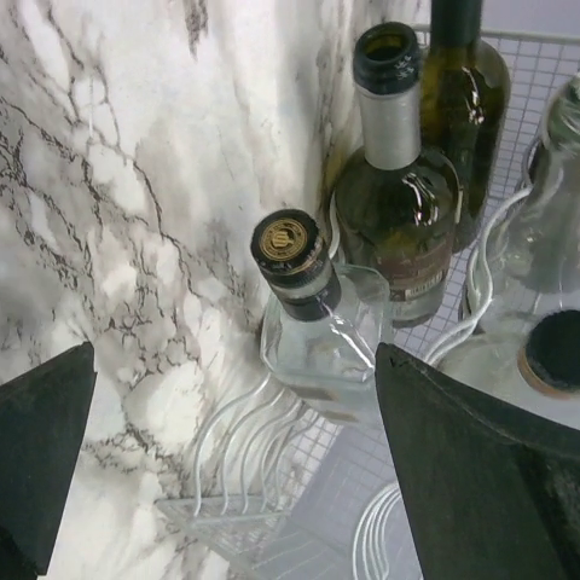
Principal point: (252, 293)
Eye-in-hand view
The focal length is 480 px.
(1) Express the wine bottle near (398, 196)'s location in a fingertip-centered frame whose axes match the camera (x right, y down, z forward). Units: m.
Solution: 0.088, -0.074, 0.118
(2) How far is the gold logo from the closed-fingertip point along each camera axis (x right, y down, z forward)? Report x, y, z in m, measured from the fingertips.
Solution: 0.017, -0.039, 0.033
